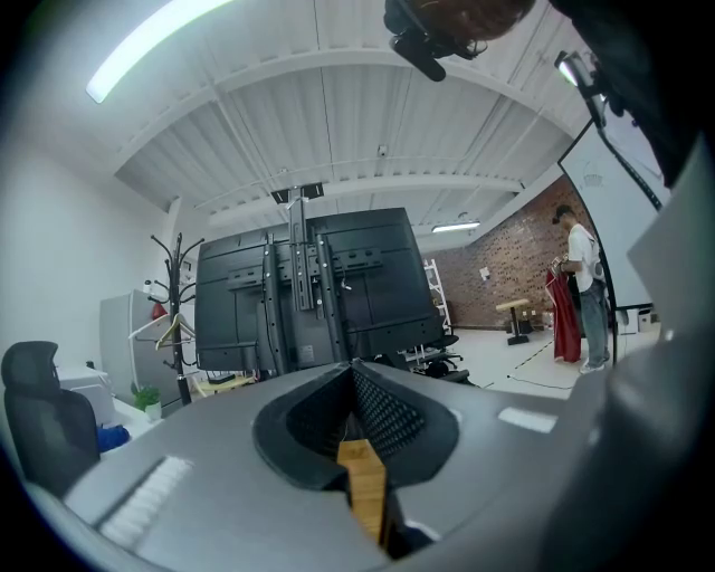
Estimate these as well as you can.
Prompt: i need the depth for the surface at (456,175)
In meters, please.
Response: Maybe 2.17 m.

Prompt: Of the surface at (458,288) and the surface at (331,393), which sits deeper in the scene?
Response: The surface at (458,288).

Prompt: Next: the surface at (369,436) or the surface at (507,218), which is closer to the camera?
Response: That would be the surface at (369,436).

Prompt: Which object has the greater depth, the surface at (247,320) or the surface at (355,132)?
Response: The surface at (355,132) is further.

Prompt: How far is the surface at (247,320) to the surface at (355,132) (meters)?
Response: That's roughly 1.92 m.

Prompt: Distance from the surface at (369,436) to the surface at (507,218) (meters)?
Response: About 4.78 m apart.

